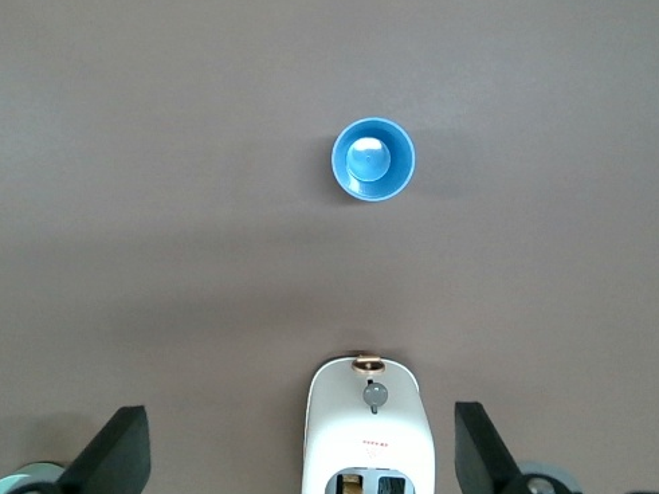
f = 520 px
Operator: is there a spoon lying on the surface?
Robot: no, there isn't
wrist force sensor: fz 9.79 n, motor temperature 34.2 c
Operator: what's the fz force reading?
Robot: the fz force reads 9.79 n.
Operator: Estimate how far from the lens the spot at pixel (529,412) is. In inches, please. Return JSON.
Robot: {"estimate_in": 26.6}
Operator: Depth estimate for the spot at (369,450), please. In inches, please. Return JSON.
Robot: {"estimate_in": 20.0}
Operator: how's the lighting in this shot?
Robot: fairly even, with soft shadows
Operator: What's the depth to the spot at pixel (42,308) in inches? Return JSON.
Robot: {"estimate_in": 26.3}
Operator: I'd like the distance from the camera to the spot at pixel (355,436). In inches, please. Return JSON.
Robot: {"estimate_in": 20.1}
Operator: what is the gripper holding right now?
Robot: it doesn't look like it's holding anything, since the space between the dark fingers has no grasped object.
